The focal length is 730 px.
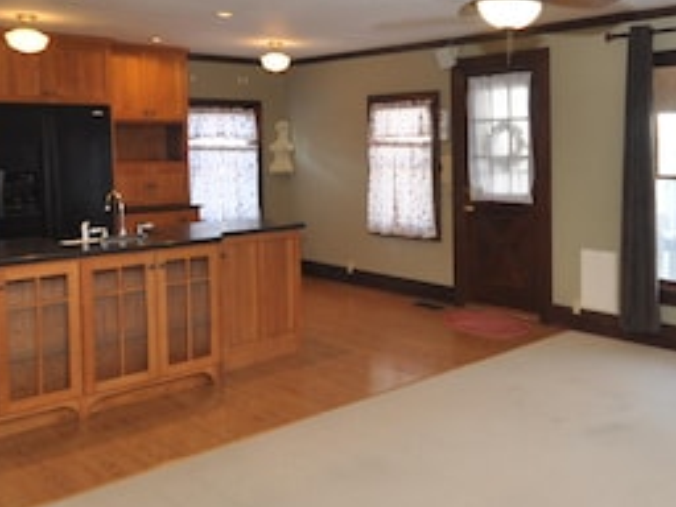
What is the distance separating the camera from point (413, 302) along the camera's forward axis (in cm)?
731

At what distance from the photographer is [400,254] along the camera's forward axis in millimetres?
7728

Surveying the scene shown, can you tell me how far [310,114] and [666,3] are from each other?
4704 mm

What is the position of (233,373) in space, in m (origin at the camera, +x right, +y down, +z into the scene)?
(-0.64, 0.78, 5.41)

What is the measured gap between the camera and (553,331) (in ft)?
19.5

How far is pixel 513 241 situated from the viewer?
6.45 meters

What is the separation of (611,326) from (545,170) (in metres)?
1.39

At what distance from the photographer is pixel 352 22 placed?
5.92m

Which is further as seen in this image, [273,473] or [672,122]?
[672,122]

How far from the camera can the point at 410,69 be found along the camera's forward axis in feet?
23.9

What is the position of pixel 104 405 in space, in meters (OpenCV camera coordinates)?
(-1.30, 0.84, 4.84)

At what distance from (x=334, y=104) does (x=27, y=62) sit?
300cm

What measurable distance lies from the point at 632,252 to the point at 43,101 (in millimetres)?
5128

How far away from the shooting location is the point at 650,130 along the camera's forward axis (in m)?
5.02

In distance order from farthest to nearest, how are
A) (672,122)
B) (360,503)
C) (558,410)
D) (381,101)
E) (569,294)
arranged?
(381,101) → (569,294) → (672,122) → (558,410) → (360,503)

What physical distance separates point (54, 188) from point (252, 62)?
280 cm

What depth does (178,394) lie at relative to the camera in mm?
5040

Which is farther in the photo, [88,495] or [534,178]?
[534,178]

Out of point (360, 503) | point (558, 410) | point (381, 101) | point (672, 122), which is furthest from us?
point (381, 101)

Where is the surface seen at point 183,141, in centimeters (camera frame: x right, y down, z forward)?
(-151, -120, 793)

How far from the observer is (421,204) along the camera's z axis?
7375 millimetres

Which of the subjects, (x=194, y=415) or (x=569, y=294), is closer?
(x=194, y=415)

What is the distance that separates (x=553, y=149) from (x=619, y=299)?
1.36 m
